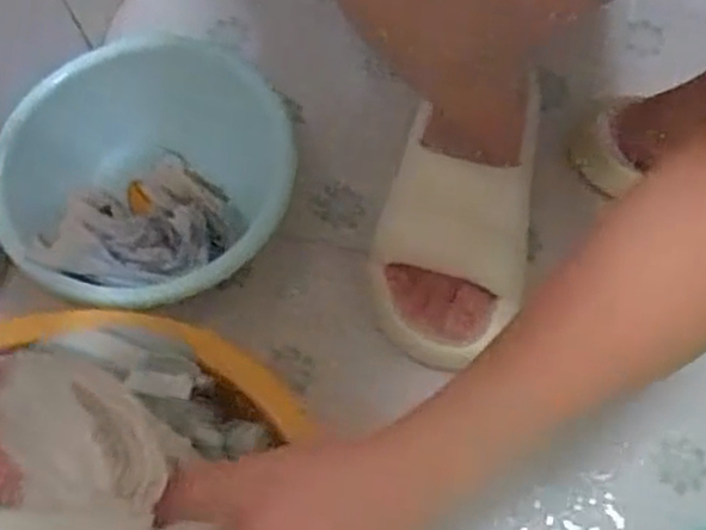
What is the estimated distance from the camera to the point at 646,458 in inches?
23.73

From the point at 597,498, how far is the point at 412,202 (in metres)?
0.253

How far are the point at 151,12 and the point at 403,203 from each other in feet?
1.177

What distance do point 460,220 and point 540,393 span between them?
31.0cm

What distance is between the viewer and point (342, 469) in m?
0.355

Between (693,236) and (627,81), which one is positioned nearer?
(693,236)

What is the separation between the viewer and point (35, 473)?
0.924 feet

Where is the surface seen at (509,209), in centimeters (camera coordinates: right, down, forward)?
(11.9, -4.2, 64.2)

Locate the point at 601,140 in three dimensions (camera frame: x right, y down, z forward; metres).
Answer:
(0.200, -0.100, 0.674)

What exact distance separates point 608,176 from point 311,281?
25.6cm

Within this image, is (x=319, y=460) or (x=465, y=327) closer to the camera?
(x=319, y=460)

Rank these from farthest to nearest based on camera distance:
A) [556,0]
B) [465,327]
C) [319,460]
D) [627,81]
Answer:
1. [627,81]
2. [465,327]
3. [556,0]
4. [319,460]

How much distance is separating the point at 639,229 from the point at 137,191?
19.41 inches

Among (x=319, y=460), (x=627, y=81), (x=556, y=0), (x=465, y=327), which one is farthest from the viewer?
(x=627, y=81)

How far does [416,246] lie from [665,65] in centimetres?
30.9

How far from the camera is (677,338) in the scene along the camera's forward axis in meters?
0.333

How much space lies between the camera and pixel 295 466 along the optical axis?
35.8cm

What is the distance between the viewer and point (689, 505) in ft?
1.916

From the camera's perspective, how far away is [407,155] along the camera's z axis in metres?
0.687

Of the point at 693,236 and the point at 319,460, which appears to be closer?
the point at 693,236

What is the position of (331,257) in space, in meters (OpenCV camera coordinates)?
(-0.018, -0.006, 0.717)

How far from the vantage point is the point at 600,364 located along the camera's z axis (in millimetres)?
329

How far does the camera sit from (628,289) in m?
0.327
